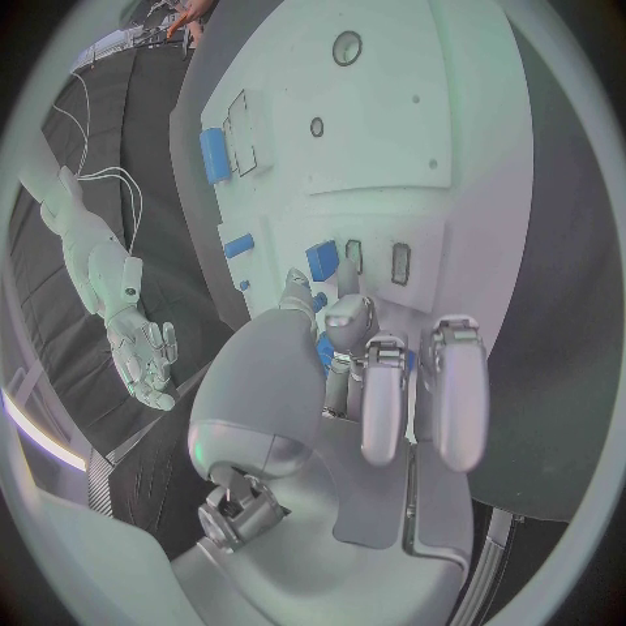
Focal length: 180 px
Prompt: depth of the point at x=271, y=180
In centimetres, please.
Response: Close to 16.2 cm.

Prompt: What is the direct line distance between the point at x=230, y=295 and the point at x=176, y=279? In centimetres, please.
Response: Best guess: 79.3 cm.

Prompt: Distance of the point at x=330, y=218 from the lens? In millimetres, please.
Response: 133 mm from the camera.

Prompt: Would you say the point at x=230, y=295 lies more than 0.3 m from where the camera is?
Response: yes

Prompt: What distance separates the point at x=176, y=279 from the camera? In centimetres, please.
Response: 89.7 cm from the camera.

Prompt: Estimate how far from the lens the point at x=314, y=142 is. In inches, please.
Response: Its depth is about 4.3 in.

